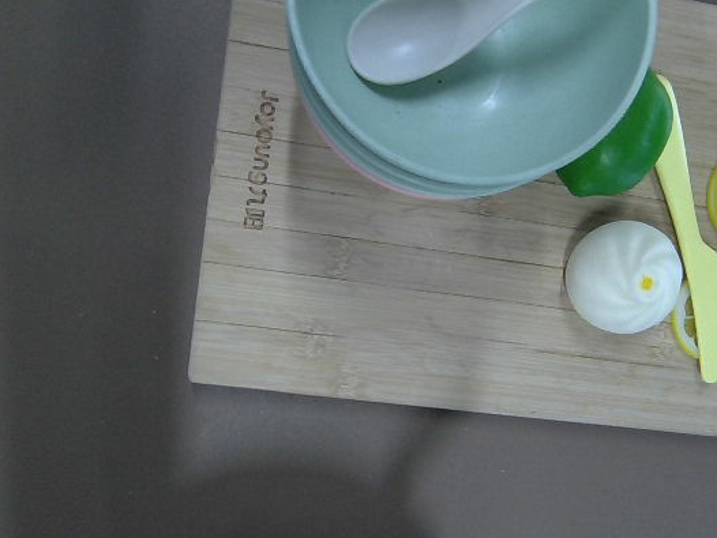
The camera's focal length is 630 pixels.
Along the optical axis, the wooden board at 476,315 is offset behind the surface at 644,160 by 0.045 m.
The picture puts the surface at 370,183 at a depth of 0.329 m.
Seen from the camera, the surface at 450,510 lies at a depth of 0.362 m.
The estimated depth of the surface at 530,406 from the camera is 0.349 m.
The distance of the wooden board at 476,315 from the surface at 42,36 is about 0.267 m.
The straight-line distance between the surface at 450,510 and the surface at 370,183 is 0.193 m.
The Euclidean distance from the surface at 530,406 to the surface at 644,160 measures 0.145 m.
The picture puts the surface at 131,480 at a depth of 0.349 m.
